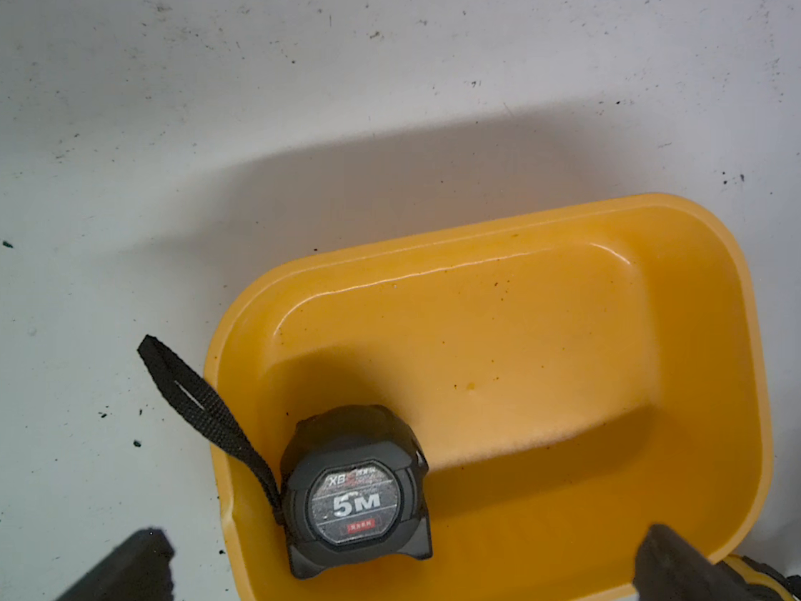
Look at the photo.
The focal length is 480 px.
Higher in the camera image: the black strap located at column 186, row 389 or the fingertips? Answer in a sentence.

The black strap located at column 186, row 389 is higher in the camera image.

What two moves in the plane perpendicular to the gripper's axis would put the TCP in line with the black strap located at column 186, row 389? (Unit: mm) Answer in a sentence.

It's 85 mm to the left and 32 mm down.

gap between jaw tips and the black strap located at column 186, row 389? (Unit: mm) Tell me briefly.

Close to 125 mm.

